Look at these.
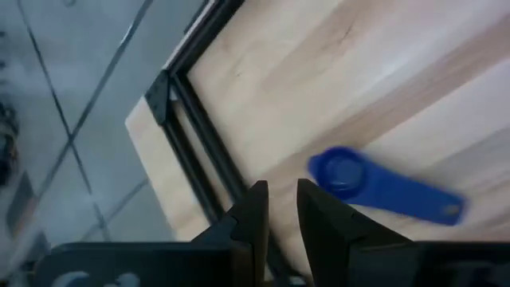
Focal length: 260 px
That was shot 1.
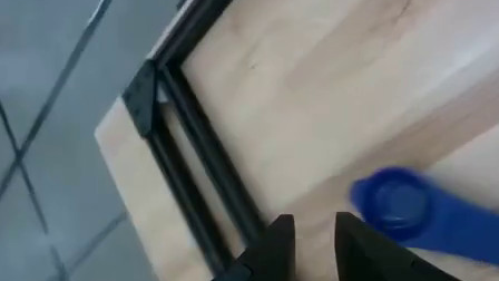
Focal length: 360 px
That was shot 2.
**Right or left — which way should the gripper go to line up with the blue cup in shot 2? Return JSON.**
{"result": "right"}

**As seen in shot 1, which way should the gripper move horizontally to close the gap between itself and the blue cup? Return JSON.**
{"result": "right"}

